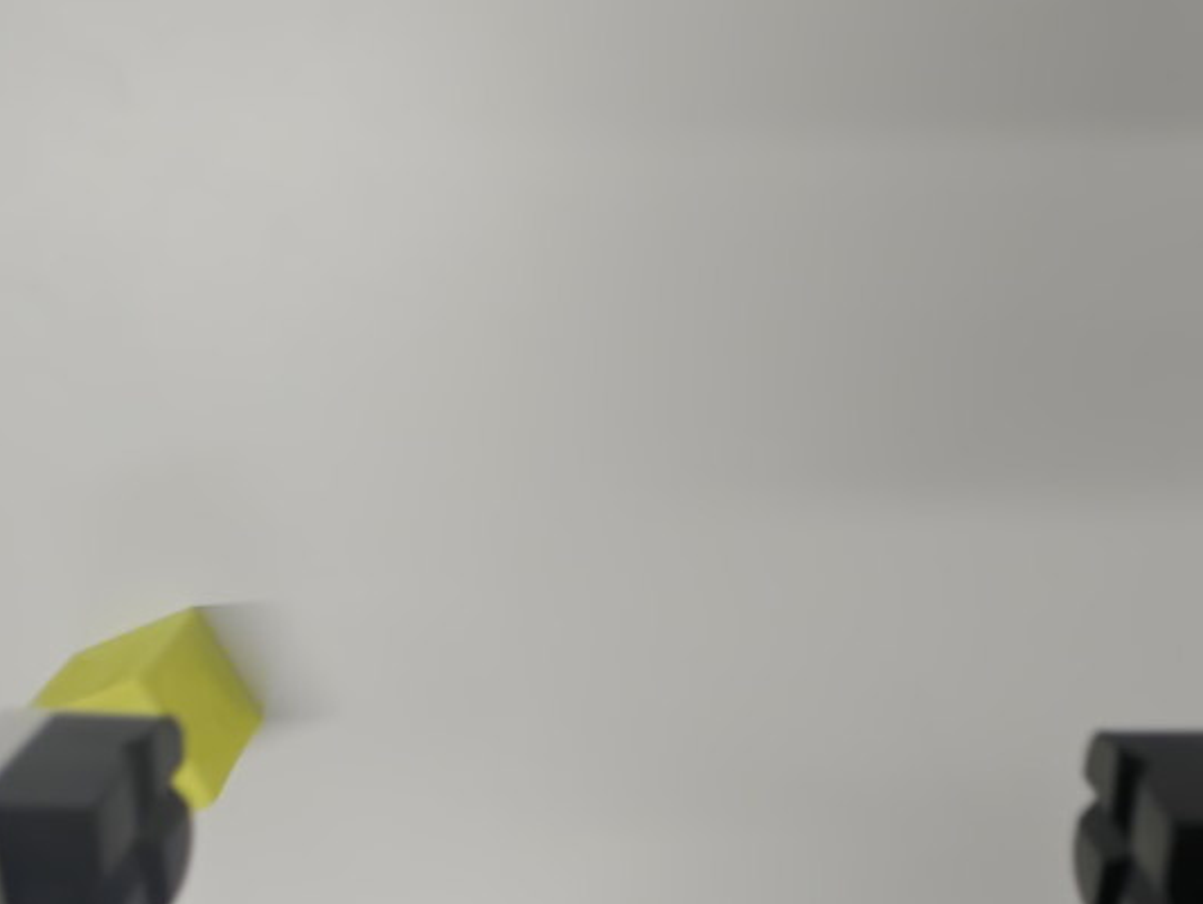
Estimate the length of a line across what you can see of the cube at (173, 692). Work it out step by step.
Real span ≈ 6.7 cm
Edges: (97, 643), (248, 741)
Span in the image = √((248 - 97)² + (741 - 643)²) = 180 px
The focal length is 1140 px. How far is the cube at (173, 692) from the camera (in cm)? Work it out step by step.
Distance from the camera = focal length × real span / span in the image = 1140 × 6.7 / 180 = 42.4 cm
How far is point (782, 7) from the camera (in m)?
0.365
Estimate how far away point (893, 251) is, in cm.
39.3
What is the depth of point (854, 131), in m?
0.379
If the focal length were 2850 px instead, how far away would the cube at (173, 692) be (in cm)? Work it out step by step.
Distance from the camera = focal length × real span / span in the image = 2850 × 6.7 / 180 = 106.1 cm
